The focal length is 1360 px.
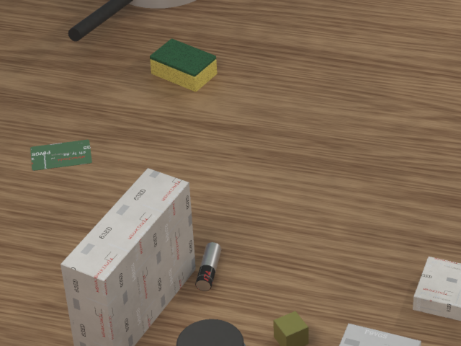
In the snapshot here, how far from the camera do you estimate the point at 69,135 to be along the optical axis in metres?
1.993

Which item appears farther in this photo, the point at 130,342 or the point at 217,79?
the point at 217,79

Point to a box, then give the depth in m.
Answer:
(130,263), 1.596 m

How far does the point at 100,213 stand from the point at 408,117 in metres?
0.478

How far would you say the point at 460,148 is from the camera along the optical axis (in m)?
1.938

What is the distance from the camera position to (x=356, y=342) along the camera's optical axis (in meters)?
1.627

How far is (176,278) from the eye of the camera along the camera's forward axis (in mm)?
1727

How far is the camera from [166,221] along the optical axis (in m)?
1.650

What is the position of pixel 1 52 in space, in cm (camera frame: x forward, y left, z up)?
(215.9, 36.3, 19.2)

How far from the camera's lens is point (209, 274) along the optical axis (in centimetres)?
173.7

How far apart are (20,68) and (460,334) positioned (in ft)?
2.764

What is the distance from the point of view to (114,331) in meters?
1.613

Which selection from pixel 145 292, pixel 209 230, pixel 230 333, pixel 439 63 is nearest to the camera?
pixel 230 333

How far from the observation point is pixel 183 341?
153.0 cm

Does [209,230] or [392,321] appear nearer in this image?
[392,321]

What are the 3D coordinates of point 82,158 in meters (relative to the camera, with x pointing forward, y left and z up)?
(1.951, 0.213, 0.021)

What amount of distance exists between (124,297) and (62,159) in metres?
0.396

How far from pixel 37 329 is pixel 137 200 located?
215 mm

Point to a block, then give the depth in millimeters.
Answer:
(291,330), 1642 millimeters
